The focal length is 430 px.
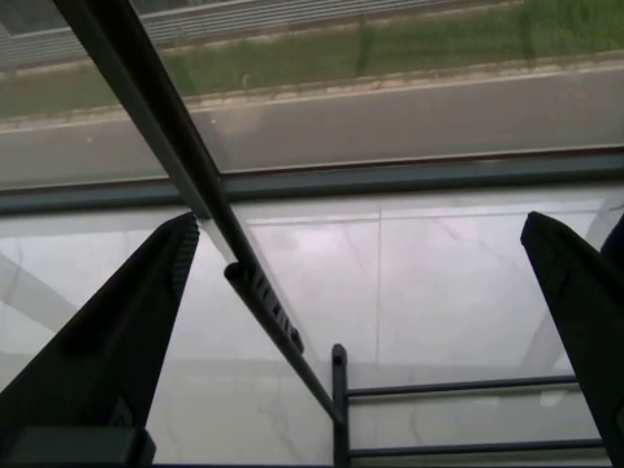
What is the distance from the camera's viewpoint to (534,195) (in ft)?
4.086

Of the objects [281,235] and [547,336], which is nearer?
[547,336]

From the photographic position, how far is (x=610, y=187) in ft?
3.971

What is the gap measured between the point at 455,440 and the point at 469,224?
23.36 inches

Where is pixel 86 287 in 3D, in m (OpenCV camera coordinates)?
(-0.715, 0.171, 1.356)

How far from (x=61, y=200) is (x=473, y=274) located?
1.402 meters

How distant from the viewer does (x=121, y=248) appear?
141.9 centimetres

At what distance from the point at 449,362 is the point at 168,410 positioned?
2.397ft

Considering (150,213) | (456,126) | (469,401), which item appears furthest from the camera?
(150,213)

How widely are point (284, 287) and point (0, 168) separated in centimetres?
114.9

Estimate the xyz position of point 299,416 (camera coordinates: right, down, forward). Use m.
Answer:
(-0.029, 0.448, 1.036)

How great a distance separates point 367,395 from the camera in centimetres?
102.3

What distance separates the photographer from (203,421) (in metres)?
1.072

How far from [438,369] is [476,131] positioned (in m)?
0.687

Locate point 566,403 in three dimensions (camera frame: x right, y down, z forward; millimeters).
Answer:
(580, 387, 940)

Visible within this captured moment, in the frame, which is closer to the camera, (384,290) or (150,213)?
(384,290)

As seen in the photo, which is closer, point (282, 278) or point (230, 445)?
point (230, 445)

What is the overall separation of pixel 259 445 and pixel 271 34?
1007 mm

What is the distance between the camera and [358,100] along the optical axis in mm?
1182

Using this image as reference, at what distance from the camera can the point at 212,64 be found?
1.138 meters

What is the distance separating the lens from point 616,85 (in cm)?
107.8

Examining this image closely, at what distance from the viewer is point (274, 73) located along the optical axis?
44.89 inches

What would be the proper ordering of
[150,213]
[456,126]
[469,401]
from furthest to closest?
[150,213], [456,126], [469,401]
